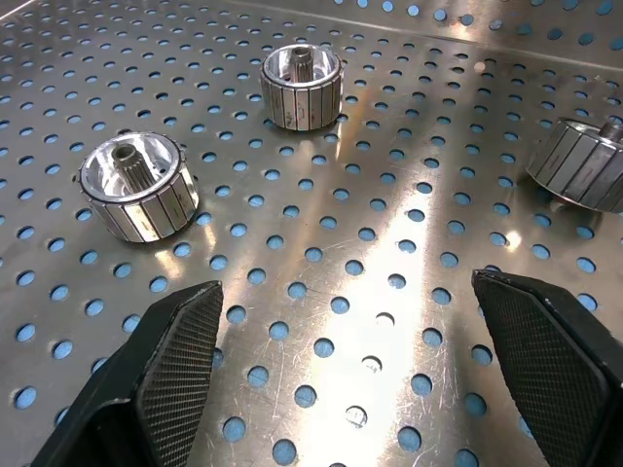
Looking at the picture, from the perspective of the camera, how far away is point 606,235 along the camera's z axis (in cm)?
14.4

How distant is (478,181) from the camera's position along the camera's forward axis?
0.160 m

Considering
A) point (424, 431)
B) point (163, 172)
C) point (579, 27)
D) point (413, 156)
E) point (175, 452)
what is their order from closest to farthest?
point (175, 452) < point (424, 431) < point (163, 172) < point (413, 156) < point (579, 27)

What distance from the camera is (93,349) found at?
0.398ft

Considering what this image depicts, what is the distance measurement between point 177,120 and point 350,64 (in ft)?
0.320

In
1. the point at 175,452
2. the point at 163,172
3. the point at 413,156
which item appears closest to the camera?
the point at 175,452

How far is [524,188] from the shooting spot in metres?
0.157

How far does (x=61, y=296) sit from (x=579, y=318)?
0.152 m

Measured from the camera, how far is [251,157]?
16.9 centimetres

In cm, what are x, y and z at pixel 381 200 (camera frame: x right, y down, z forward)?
(2.8, -1.4, 15.5)

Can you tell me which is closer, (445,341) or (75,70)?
(445,341)

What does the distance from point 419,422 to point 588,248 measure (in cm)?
9.3

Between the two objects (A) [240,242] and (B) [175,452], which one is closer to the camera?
(B) [175,452]

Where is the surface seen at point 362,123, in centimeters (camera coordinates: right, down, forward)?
(2.4, -5.3, 18.1)

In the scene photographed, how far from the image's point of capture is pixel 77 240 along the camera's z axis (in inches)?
5.72

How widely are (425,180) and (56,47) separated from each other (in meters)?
0.226

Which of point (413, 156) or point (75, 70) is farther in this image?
point (75, 70)

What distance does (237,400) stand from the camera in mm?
112

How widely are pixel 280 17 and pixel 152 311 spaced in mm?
219

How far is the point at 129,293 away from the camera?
0.133m

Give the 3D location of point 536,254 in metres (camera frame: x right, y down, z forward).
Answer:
(0.083, 0.007, 0.140)

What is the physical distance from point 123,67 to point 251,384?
0.189 meters

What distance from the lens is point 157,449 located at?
6.4cm
